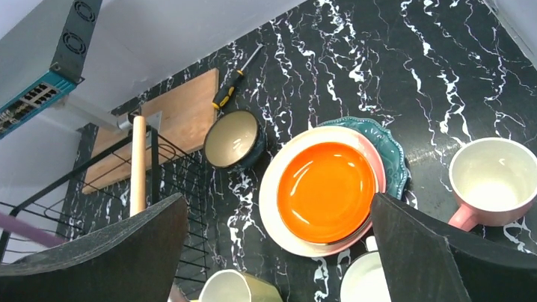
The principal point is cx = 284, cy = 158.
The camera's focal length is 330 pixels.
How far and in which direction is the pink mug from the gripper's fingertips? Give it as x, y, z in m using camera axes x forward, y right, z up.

[0.235, 0.255, 0.001]

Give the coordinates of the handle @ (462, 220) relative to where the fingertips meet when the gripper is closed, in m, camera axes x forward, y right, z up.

[0.191, 0.190, -0.046]

